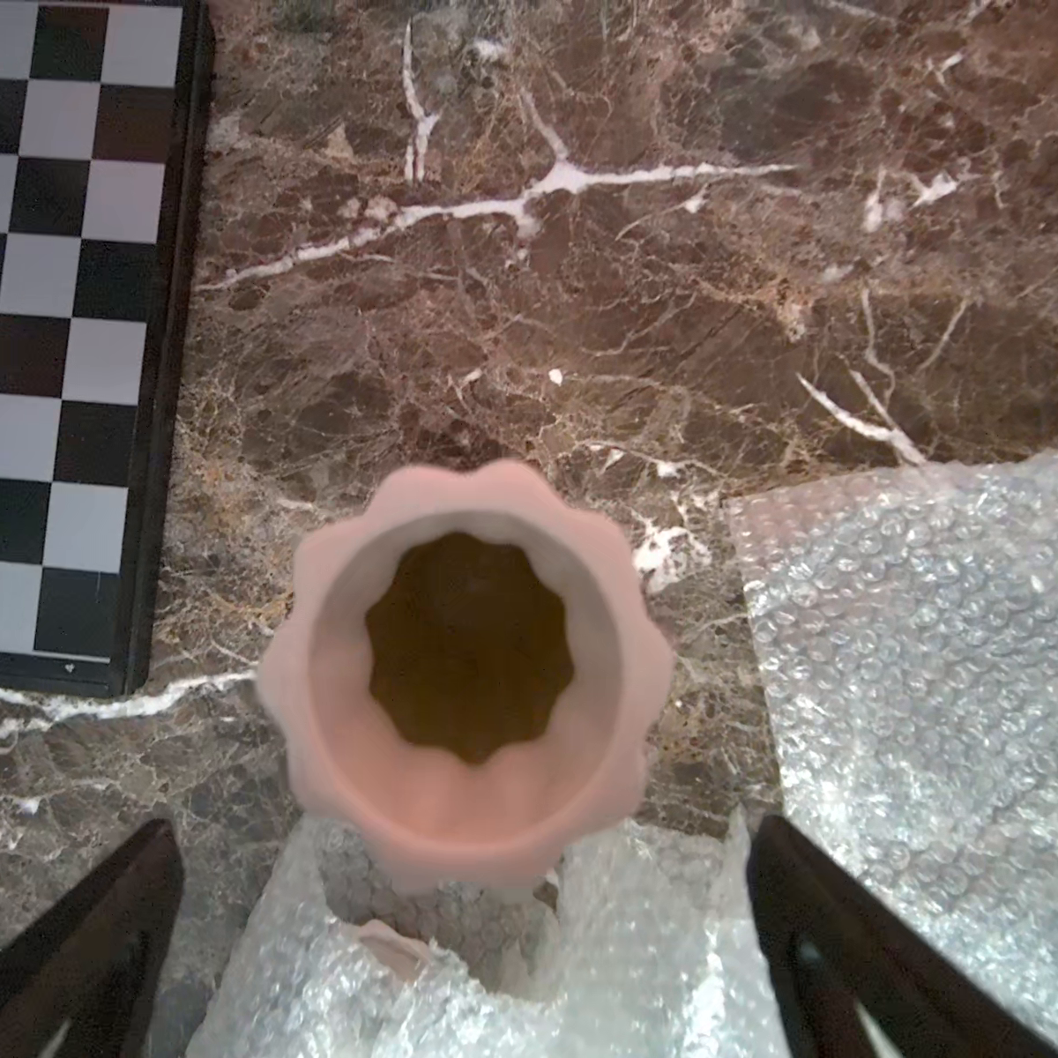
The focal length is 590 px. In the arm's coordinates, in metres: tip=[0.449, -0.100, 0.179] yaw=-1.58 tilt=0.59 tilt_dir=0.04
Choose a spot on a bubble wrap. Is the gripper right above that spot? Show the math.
Bubble wrap: pixel (1037, 637)
Where the gripper would land: (473, 687)
Offset right in the image: about 0.234 m
Offset up in the image: about 0.020 m
Image right, in the arm's axes = (cos(yaw), sin(yaw)) = (cos(-1.58), sin(-1.58)) = (-0.009, -1.000)
Image up, in the arm's axes = (-sin(yaw), cos(yaw)) = (1.000, -0.009)
Move = offset right * image right + offset up * image up = 0.234 * (-0.009, -1.000) + 0.020 * (1.000, -0.009) = (0.018, -0.234) m
New position = tip + move = (0.449, -0.100) + (0.018, -0.234) = (0.467, -0.334) m
Distance to move = sqrt(0.018^2 + (-0.234)^2) = 0.235 m
Lined up (within 0.02 m)? 0.235 >= 0.02, so no
